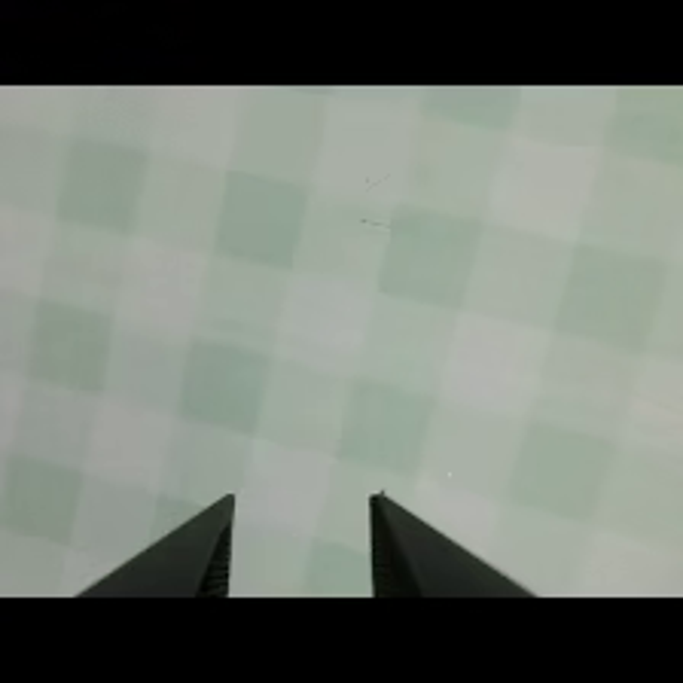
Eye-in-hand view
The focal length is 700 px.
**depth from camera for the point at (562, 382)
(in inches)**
It's 12.1in away.

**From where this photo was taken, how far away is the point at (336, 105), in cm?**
The camera is 31.1cm from the point at (336, 105).

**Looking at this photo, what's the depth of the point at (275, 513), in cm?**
Looks like 33.4cm.

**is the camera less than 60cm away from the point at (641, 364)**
yes

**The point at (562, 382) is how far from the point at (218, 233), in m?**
Around 0.170m.

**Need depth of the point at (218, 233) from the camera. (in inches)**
It's roughly 12.9in from the lens.

